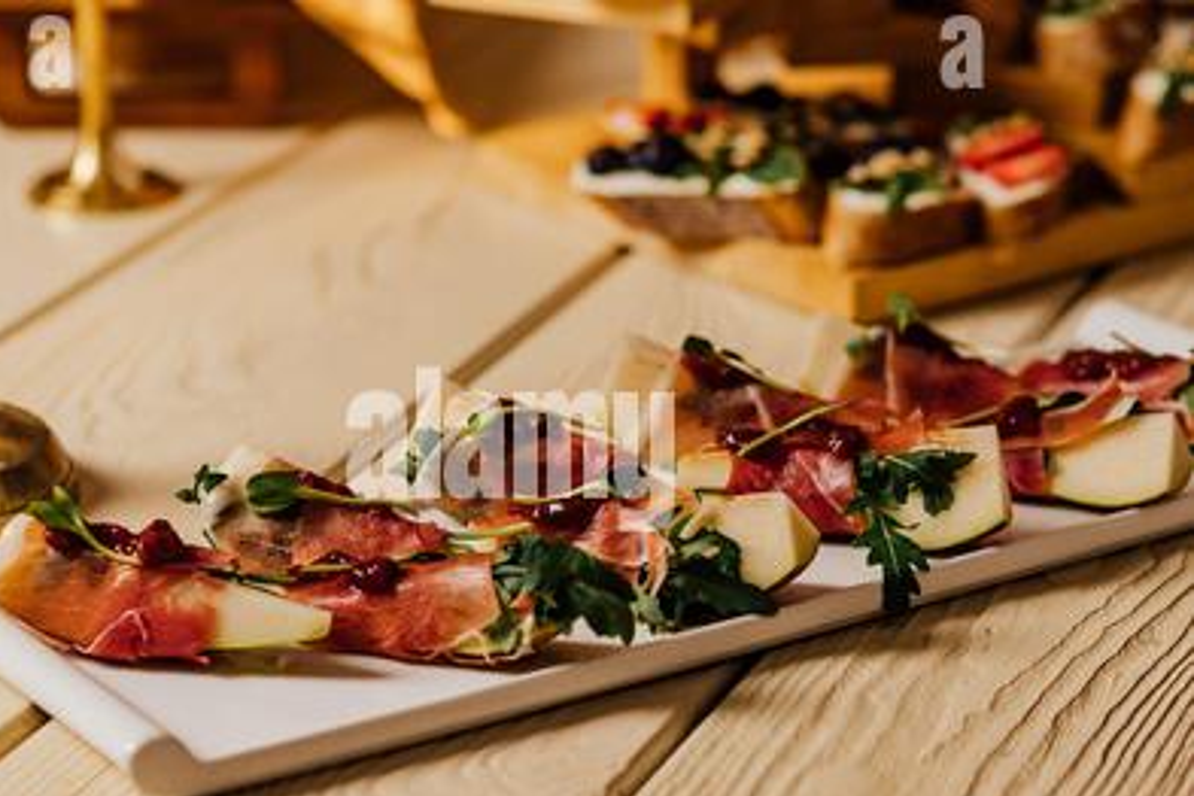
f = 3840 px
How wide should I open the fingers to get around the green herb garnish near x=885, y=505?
0.03 metres.
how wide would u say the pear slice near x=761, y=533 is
0.03 metres.
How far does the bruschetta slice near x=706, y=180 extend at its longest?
0.11 metres.
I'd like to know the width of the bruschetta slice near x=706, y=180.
0.06 metres.
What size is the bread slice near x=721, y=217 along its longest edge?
0.10 metres.
